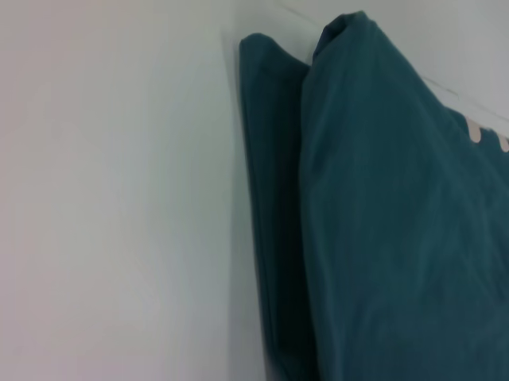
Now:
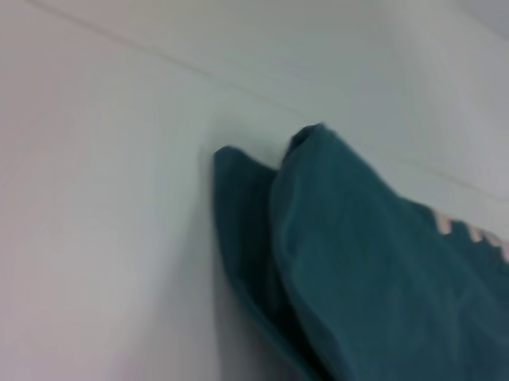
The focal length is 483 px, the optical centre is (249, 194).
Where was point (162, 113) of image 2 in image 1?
out of view
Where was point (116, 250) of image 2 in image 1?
out of view
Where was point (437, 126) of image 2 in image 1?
[418, 23]
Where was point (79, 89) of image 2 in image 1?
out of view
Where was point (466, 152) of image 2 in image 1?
[448, 55]
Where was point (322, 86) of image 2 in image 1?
out of view
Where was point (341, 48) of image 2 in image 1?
out of view
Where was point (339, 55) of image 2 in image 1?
out of view
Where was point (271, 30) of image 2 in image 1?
out of view
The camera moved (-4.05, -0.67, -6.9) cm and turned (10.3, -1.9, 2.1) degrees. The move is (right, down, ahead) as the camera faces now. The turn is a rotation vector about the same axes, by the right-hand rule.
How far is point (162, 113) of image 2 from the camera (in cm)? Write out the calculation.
In image 1: out of view, so can't triangulate
Estimated depth ≈ 32.0 cm
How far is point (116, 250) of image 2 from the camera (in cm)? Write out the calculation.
In image 1: out of view, so can't triangulate
Estimated depth ≈ 24.1 cm
